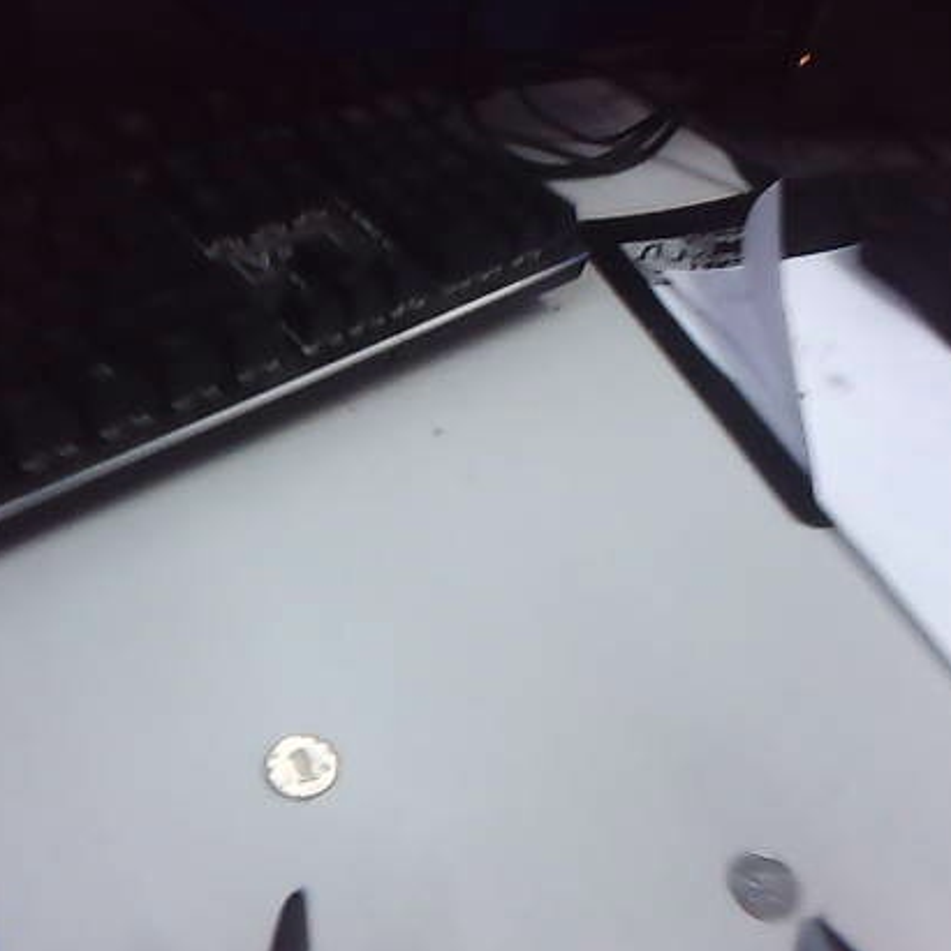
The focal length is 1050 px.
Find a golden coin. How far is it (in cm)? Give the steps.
Pixel: (304, 764)
Edge pixels: (264, 767), (338, 767)
Apparent size = 338 − 264 = 74 px
Real size ≈ 1.9 cm
Distance = focal length × real size / apparent size = 1050 × 1.9 / 74 = 27.0 cm
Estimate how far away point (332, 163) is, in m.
0.391
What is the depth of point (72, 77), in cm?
38.5
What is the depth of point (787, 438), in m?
0.397
